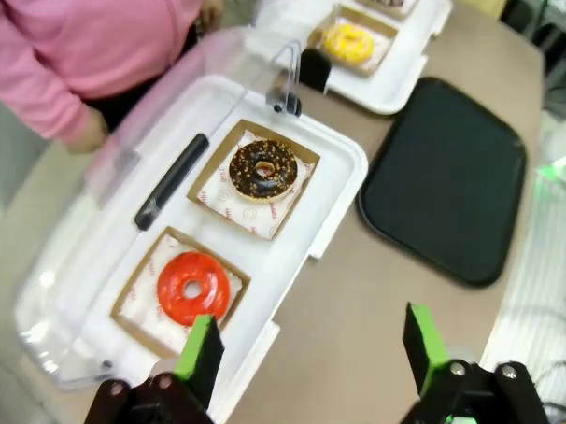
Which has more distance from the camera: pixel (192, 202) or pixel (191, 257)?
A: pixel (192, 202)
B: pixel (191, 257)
A
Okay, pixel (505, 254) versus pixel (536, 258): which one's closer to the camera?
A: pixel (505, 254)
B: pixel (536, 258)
A
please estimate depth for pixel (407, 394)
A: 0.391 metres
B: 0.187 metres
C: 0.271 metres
A
